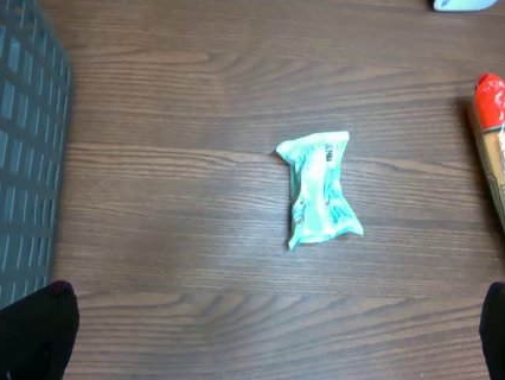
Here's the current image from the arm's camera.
How far apart sideways are the gripper tips and the teal packet, and in what direction (cm)? Leave out the unit. Count left as positive. Answer: -5.6
Forward gap along the gripper's axis between gripper tips and the teal packet (cm)? Leave out the unit. Answer: 28.5
